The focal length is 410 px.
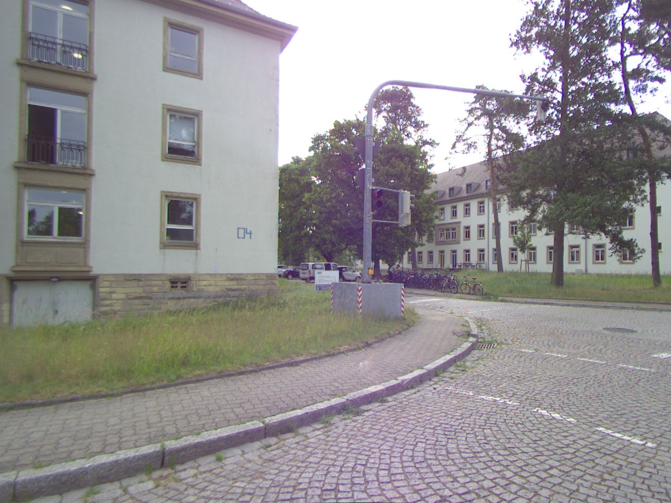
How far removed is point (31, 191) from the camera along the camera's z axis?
18.9 m

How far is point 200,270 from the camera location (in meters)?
17.9

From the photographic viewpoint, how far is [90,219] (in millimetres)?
16225

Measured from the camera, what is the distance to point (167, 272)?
17.3 meters

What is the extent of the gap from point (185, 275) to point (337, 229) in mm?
15313

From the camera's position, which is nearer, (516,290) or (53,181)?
(53,181)

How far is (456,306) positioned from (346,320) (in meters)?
7.98

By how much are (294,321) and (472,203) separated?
5788 cm

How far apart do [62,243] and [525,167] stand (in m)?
21.3

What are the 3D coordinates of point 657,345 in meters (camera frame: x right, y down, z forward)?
(6.13, 1.72, 7.45)

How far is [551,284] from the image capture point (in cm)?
2219

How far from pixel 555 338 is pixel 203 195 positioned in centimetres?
1455

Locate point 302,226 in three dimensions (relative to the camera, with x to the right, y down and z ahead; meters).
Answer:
(-4.07, -3.01, 52.88)

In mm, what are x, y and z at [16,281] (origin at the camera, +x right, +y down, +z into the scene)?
(-11315, 1046, 15567)

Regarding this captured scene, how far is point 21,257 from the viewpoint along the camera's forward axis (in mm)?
15283

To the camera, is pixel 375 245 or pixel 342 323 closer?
pixel 342 323

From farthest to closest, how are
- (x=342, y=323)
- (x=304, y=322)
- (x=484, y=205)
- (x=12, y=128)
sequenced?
(x=484, y=205)
(x=12, y=128)
(x=342, y=323)
(x=304, y=322)

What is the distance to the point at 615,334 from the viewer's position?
343 inches

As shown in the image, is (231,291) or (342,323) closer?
(342,323)

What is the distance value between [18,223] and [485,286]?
71.0 ft

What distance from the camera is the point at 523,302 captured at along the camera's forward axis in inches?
645

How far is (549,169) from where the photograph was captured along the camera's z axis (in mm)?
20051

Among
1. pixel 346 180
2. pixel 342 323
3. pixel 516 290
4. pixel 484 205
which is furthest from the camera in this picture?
pixel 484 205
